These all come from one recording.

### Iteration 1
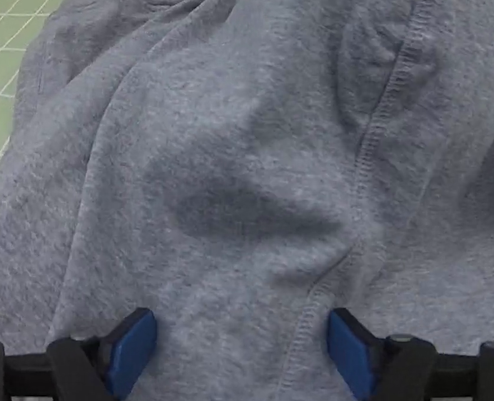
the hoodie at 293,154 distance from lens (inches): 5.0
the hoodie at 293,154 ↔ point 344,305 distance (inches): 1.9
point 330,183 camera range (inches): 5.0

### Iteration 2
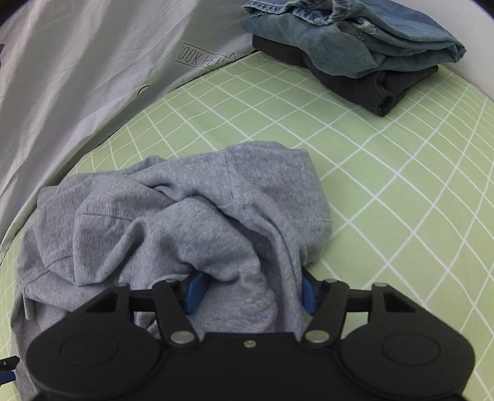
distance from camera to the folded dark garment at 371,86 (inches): 7.9
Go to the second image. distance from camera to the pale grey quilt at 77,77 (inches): 9.2
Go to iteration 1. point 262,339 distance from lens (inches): 4.8
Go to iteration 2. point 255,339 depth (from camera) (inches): 2.2
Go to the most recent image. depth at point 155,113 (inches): 12.5
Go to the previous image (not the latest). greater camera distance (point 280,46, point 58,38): point 58,38
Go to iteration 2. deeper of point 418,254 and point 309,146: point 309,146
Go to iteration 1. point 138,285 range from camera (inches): 5.1
